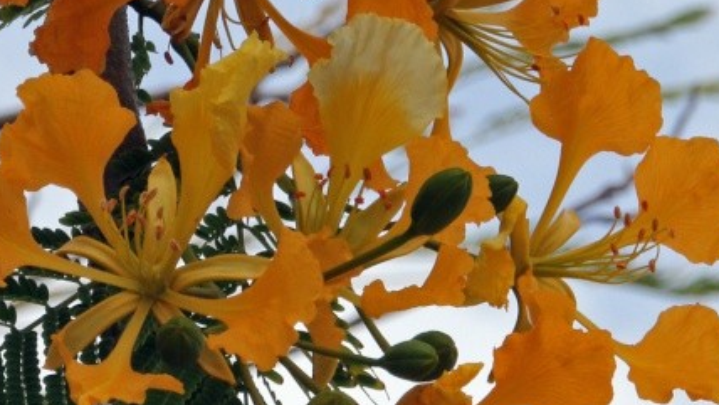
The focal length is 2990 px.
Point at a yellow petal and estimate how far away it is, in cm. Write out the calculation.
Position in the image: (377, 91)
Edge pixels: (343, 175), (404, 22)
Apparent size = √((404 - 343)² + (175 - 22)²) = 165 px
Actual size ≈ 3.7 cm
Depth = focal length · actual size / apparent size = 2990 · 3.7 / 165 = 67.0 cm
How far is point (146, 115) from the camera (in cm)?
73.5
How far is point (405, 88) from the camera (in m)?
0.678
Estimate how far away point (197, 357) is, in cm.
65.7
